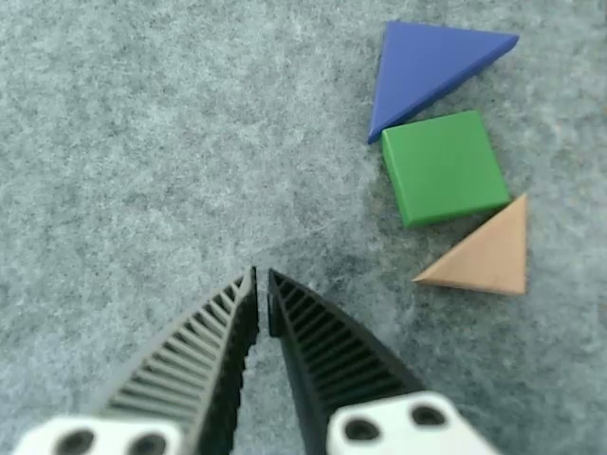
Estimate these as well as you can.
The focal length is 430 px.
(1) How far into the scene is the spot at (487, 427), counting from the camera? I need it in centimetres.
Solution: 13.7 centimetres
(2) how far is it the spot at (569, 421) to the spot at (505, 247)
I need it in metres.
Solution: 0.058 metres
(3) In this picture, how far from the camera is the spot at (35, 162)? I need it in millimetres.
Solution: 164 millimetres
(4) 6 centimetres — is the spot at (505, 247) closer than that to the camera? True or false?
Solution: false
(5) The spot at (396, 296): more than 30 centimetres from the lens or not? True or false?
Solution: false
